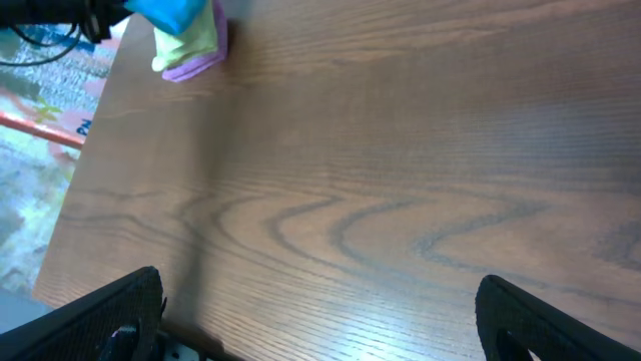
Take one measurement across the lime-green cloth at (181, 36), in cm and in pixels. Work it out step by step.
Real size ≈ 11.3 cm
Edge pixels: (156, 46), (215, 24)
Size in the image = √((215 − 156)² + (46 − 24)²) = 63 px
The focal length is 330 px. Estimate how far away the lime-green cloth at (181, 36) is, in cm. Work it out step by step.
Distance = focal length × real size / size in the image = 330 × 11.3 / 63 = 59.2 cm
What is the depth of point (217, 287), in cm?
43.8
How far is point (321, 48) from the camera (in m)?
0.460
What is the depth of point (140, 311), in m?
0.084
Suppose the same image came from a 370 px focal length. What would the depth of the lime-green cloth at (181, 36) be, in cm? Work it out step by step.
Distance = focal length × real size / size in the image = 370 × 11.3 / 63 = 66.4 cm
